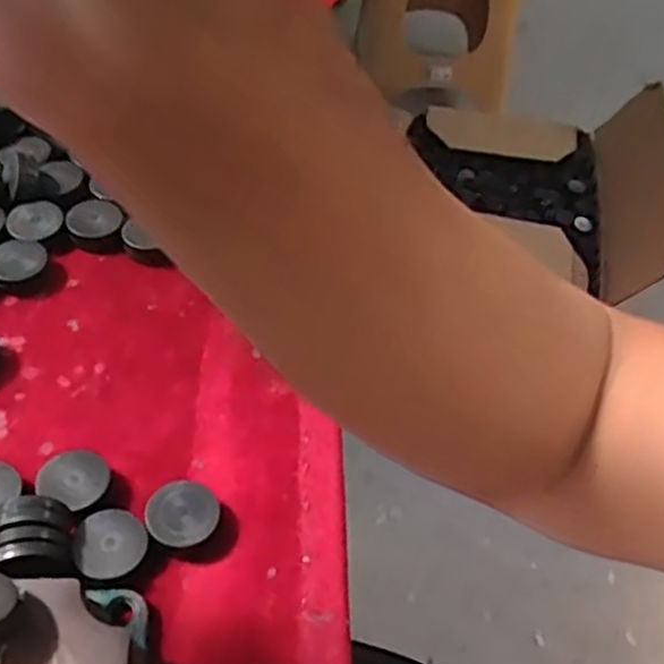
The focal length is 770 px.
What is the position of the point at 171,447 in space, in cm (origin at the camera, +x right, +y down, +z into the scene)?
(-8.1, 5.8, 38.5)

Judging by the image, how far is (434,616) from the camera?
40.51 inches

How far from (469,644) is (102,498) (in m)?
0.807

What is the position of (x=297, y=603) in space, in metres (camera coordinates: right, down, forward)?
(-0.015, 0.120, 0.338)

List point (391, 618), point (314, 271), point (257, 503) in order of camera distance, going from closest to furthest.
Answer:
point (314, 271)
point (257, 503)
point (391, 618)

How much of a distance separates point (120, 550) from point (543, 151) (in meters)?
1.198

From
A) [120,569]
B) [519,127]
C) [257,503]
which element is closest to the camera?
[120,569]

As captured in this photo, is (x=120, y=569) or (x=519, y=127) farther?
(x=519, y=127)

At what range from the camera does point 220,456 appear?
1.249 ft

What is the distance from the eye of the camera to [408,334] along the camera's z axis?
0.705 ft

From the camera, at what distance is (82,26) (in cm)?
12.3

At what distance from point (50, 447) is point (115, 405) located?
0.126ft

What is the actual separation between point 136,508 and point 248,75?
259 millimetres

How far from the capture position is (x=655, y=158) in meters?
1.396

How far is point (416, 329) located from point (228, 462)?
193mm

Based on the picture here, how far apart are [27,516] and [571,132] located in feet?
4.173

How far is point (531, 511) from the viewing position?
0.997ft

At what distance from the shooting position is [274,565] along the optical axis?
1.143 ft

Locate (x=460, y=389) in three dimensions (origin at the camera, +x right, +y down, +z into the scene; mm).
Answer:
(39, 18, 236)

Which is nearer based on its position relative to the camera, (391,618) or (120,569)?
(120,569)

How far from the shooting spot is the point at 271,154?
15.5 cm

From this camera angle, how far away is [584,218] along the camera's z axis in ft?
4.148
